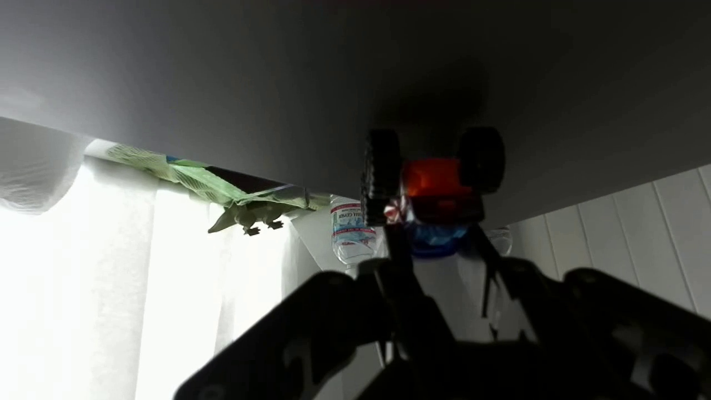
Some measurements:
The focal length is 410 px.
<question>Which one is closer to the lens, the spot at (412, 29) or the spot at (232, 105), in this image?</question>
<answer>The spot at (412, 29)</answer>
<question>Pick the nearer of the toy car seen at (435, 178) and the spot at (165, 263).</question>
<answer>The toy car seen at (435, 178)</answer>
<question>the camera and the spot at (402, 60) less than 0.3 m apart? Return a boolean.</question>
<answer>True</answer>
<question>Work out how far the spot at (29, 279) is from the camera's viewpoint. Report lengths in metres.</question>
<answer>Roughly 0.544 m</answer>
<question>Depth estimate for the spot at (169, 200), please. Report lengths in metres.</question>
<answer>Roughly 0.690 m</answer>
